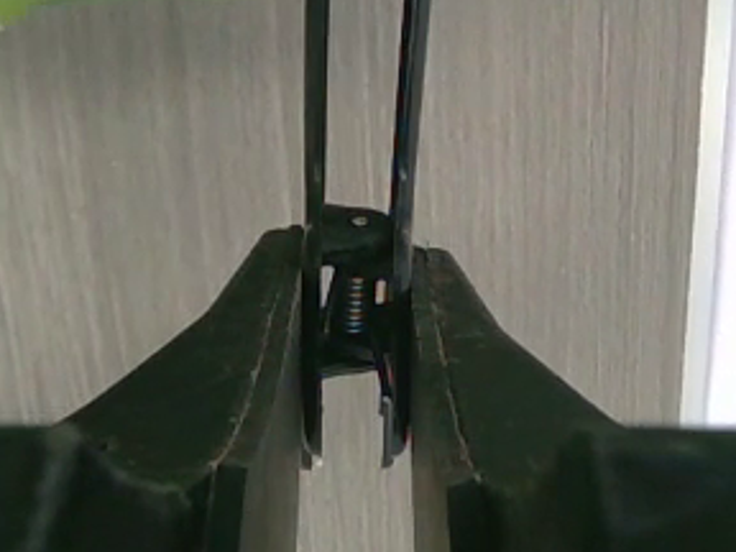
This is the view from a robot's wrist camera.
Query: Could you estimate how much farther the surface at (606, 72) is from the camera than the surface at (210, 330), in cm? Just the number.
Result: 28.7
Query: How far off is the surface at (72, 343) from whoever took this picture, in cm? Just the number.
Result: 31.9
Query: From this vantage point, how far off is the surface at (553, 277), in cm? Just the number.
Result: 41.5
